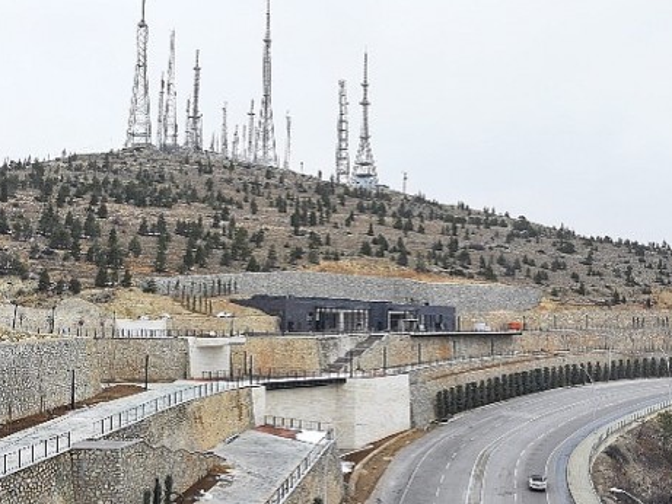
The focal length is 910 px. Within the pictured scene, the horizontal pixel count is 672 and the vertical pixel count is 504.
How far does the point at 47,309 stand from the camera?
5482 cm

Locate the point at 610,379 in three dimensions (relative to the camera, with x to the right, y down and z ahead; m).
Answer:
(24.04, 11.19, 78.89)

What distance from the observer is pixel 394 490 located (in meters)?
41.6

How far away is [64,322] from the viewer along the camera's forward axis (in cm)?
4787

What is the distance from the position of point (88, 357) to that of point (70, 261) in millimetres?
40101

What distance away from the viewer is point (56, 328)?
152 feet

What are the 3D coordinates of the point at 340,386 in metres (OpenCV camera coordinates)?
(0.25, 7.66, 51.59)

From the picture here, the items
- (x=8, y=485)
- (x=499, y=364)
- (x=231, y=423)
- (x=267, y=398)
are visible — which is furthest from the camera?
(x=499, y=364)

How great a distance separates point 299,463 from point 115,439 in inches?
306

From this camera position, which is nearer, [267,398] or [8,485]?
[8,485]

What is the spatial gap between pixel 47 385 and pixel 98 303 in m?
25.1

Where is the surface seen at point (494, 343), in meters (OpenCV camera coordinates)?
(13.16, 7.55, 74.81)

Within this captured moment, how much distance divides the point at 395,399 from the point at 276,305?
1300 cm

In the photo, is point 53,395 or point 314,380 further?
point 314,380

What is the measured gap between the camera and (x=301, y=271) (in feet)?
253

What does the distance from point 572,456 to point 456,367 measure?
18.1 meters

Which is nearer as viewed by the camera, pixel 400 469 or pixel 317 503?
pixel 317 503

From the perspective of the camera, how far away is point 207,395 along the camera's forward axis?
122 ft

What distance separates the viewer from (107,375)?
44.2 m

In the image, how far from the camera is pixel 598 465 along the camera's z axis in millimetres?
47895

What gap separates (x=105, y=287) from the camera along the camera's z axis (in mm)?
65962

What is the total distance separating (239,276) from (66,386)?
1372 inches

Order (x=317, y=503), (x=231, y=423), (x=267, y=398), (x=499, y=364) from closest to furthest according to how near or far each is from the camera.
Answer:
(x=317, y=503), (x=231, y=423), (x=267, y=398), (x=499, y=364)
